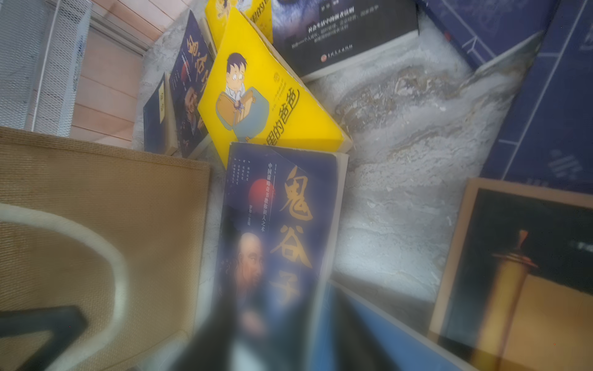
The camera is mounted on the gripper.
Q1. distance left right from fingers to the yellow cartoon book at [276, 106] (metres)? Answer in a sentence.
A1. Lining my fingers up with the yellow cartoon book at [276, 106] takes a sideways move of 0.012 m left.

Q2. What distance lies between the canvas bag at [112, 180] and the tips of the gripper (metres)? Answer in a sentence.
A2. The gap between the jaw tips and the canvas bag at [112, 180] is about 0.247 m.

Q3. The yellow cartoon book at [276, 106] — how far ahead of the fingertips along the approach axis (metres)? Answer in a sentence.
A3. Only counting the approach direction, the yellow cartoon book at [276, 106] is forward of the fingertip plane by 0.183 m.

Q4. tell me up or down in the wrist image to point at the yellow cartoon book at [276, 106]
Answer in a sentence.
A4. Seen from the hand camera, aiming at the yellow cartoon book at [276, 106] calls for a shift up.

